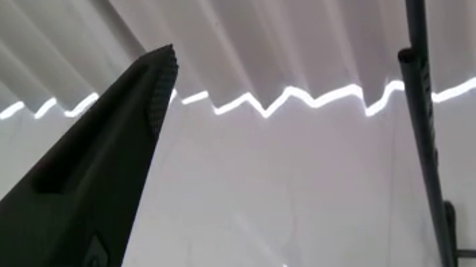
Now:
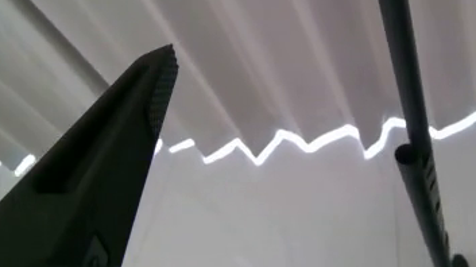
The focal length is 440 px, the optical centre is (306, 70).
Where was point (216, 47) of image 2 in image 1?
[236, 2]
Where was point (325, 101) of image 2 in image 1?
[334, 60]
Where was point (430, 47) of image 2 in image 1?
[435, 12]
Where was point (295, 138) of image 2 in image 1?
[303, 94]
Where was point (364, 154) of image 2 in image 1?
[366, 111]
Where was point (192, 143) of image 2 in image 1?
[205, 95]
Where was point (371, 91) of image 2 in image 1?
[377, 52]
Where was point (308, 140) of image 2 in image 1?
[314, 96]
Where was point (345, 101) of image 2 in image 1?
[353, 61]
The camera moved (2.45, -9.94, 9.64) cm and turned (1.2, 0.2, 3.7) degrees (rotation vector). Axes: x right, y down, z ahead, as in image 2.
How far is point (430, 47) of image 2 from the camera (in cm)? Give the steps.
Same point in image 1: (435, 12)
Lens distortion: small
Without the rotation = (435, 12) rotated by (-1.2, -0.2, -3.7) degrees = (429, 13)
Parallax in y = 13 − 47 = -34 px
Pixels from centre = 13 − 70 = -57 px
Depth = (focal length × move down − pixels from centre × move ahead) ÷ parallax = (440 × (-9.94) − (-57) × 9.64) ÷ (-34) = (-4373.6 − (-549.48)) ÷ (-34) = -3824.12 ÷ (-34) = 112.5 cm
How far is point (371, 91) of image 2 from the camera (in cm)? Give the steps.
Same point in image 1: (377, 52)
Lens distortion: small
Without the rotation = (377, 52) rotated by (-1.2, -0.2, -3.7) degrees = (374, 57)
Parallax in y = 57 − 91 = -34 px
Pixels from centre = 57 − 70 = -13 px
Depth = (focal length × move down − pixels from centre × move ahead) ÷ parallax = (440 × (-9.94) − (-13) × 9.64) ÷ (-34) = (-4373.6 − (-125.32)) ÷ (-34) = -4248.28 ÷ (-34) = 124.9 cm
